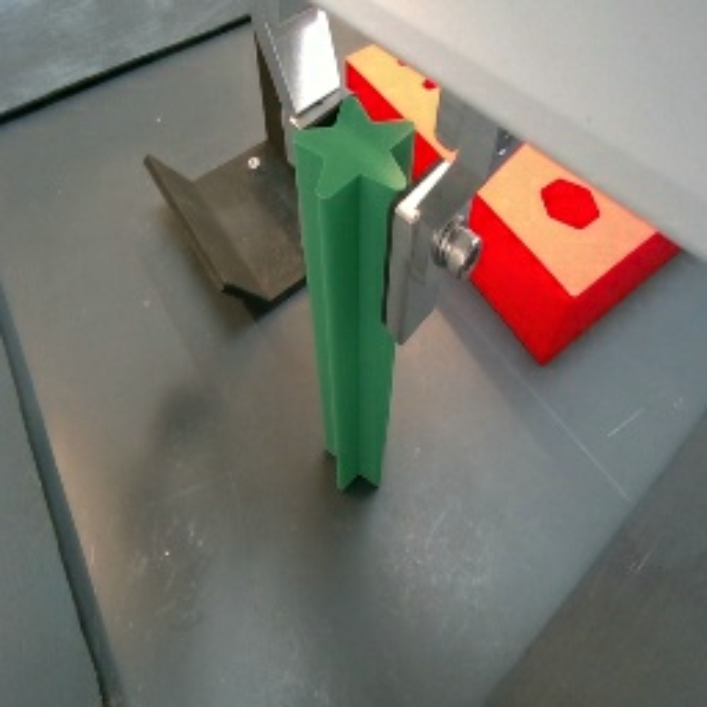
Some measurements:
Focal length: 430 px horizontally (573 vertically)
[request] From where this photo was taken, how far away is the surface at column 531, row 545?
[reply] 220 millimetres
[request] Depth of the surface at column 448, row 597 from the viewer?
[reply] 209 millimetres
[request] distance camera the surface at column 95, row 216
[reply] 332 millimetres
